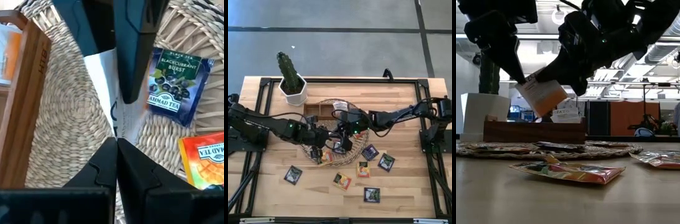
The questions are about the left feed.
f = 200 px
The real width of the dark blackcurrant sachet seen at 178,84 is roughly 5.5 centimeters.
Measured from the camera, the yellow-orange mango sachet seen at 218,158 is 18.4 centimeters away.
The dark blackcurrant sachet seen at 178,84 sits 20.7 centimeters from the camera.
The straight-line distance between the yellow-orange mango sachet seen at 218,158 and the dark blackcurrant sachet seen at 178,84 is 8.0 centimeters.
